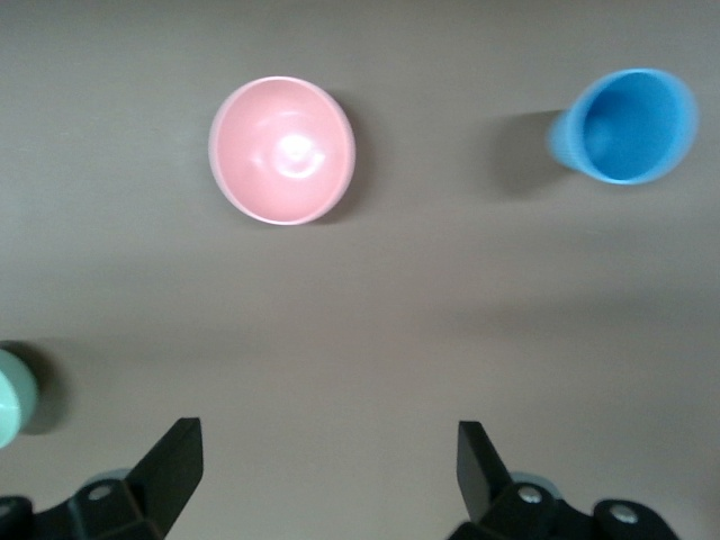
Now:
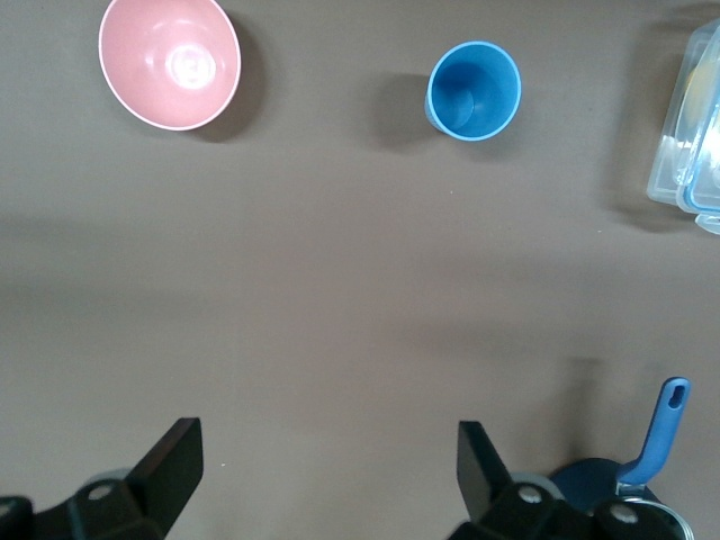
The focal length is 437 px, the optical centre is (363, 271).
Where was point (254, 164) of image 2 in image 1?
[372, 240]
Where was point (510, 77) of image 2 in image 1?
[671, 100]
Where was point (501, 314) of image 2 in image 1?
[675, 359]
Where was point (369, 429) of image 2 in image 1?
hidden
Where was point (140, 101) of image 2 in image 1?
[254, 202]
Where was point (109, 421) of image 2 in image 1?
[259, 512]
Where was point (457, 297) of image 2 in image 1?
[618, 347]
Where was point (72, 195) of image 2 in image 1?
[199, 299]
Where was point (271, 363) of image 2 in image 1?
[416, 441]
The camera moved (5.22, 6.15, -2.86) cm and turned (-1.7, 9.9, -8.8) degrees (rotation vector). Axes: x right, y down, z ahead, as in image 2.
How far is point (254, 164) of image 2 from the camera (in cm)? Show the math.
Match in image 1: (372, 240)
Lens distortion: small
Corrected for the turn = (372, 240) rotated by (1.7, -9.9, 8.8) degrees = (302, 222)
Parallax in y = 222 − 164 = 58 px
Pixels from centre = 222 − 271 = -49 px
Depth = (focal length × move down − pixels from centre × move ahead) / parallax = (437 × 6.15 − (-49) × (-2.86)) / 58 = (2687.55 − 140.14) / 58 = 2547.41 / 58 = 43.9 cm
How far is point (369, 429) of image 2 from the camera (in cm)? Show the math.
Match in image 1: hidden, so can't triangulate
Estimated depth ≈ 51.4 cm
